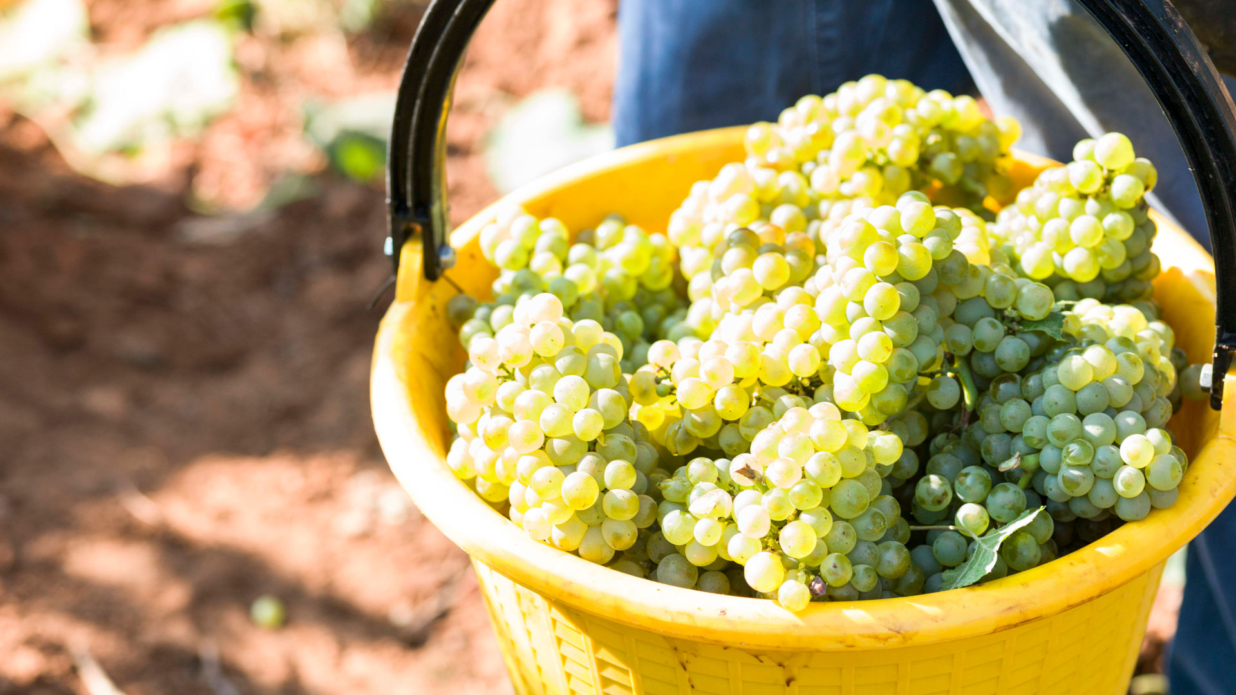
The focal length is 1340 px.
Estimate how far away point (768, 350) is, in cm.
54.9
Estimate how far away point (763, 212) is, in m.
0.649
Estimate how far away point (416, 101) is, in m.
0.595
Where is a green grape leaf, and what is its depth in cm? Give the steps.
Pixel: (985, 552)
Edge pixels: (944, 587), (1046, 507)
Size in the image = √((1046 − 944)² + (587 − 507)²) = 130 px
True size ≈ 4.8 cm
Depth = focal length × true size / size in the image = 1340 × 4.8 / 130 = 49.5 cm
